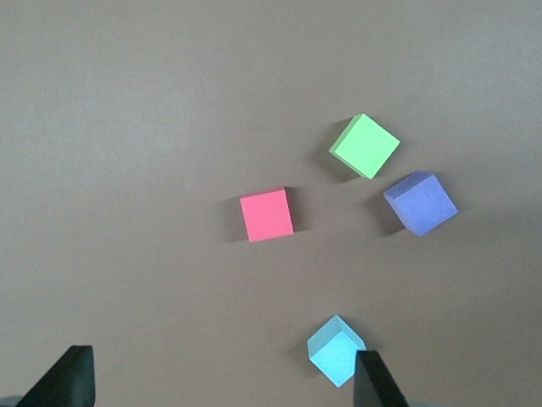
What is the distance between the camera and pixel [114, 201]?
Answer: 646 millimeters
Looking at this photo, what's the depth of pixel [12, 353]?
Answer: 677 millimeters
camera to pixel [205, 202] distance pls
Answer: 646 millimeters
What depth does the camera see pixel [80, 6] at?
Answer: 610 millimeters
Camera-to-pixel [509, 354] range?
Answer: 673 millimeters
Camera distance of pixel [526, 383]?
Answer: 679 millimeters
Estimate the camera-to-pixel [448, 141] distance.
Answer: 633 millimeters
